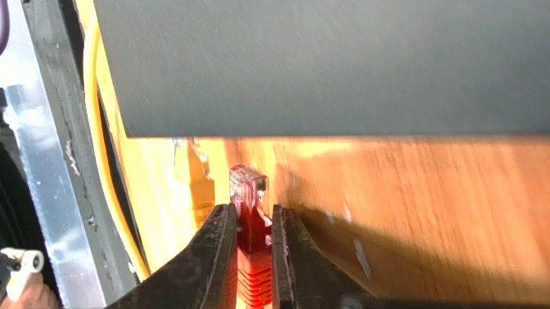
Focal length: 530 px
When you look at this picture and think about how far things are from the camera, which would you say is nearer, point (425, 66) or point (448, 155)?
Answer: point (425, 66)
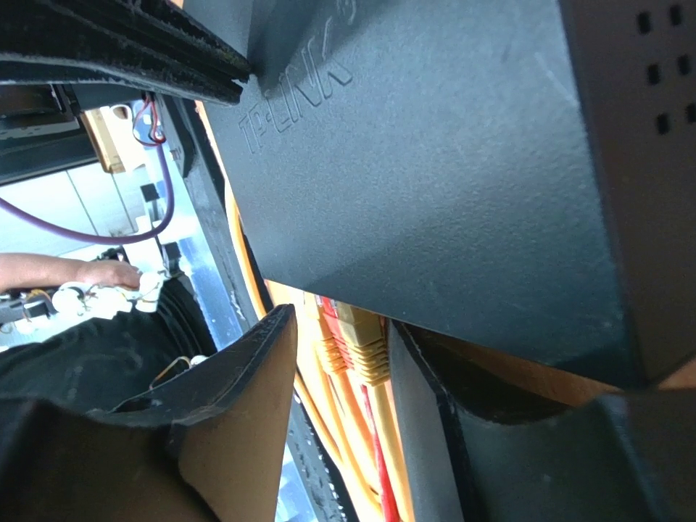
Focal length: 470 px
When you look at this picture and think about how far things are from the camera, which would you say is nearer, point (225, 222) or point (652, 365)?
Answer: point (652, 365)
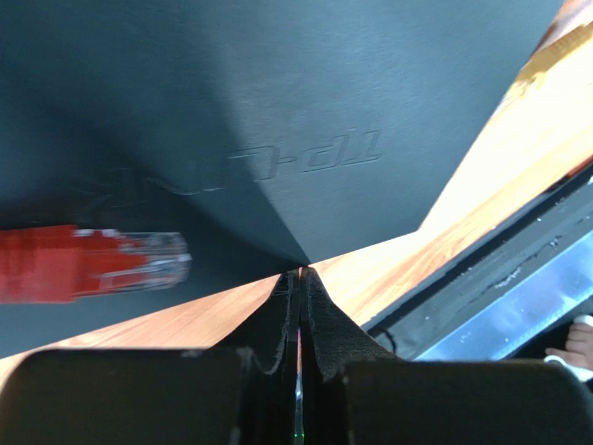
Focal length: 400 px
When you look at this picture and think about how far things are from the camera, which would you say is nearer, point (284, 66) or point (348, 300)?
Answer: point (284, 66)
